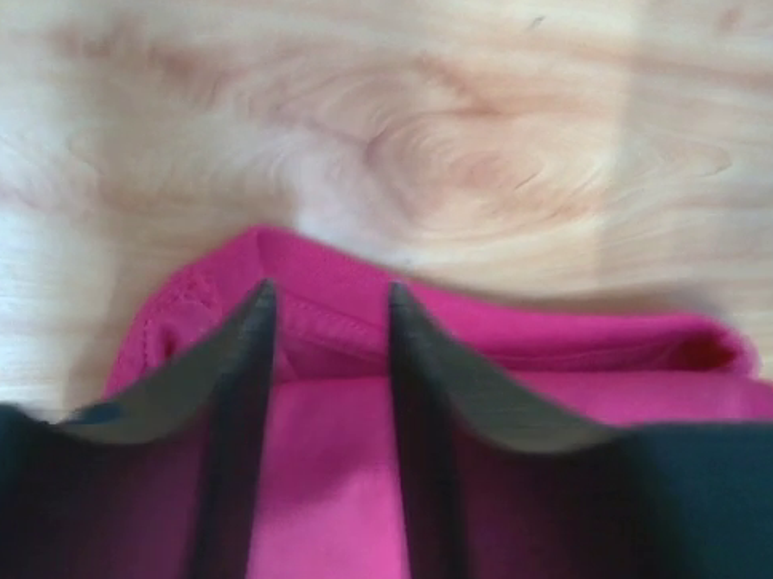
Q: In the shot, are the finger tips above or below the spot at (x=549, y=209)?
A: The finger tips appear below the spot at (x=549, y=209) in the shot.
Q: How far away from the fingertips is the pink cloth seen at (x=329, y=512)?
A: It measures 57 millimeters.
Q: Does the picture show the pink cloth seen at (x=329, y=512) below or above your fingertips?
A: The pink cloth seen at (x=329, y=512) appears below the fingertips in the picture.
